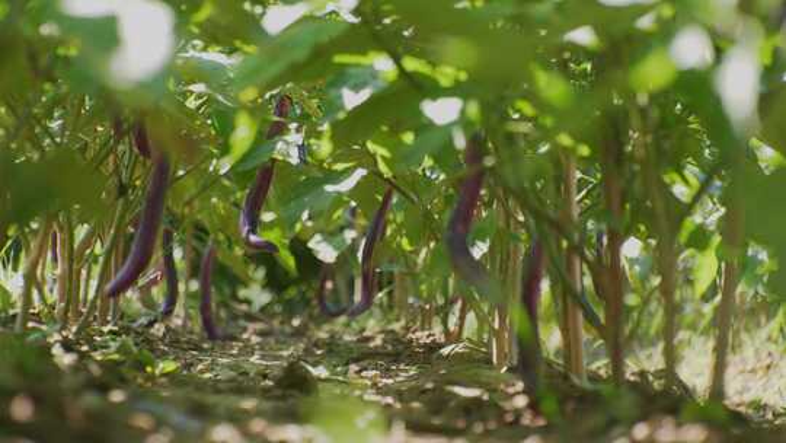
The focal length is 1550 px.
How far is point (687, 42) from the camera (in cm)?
193.0
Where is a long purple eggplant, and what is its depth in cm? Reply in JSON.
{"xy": [465, 225], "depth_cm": 230.5}
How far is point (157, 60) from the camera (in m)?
1.882
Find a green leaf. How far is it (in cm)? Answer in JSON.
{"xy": [286, 51], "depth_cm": 205.9}
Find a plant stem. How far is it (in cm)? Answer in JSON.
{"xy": [613, 252], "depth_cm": 240.9}
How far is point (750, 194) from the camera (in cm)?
202.1
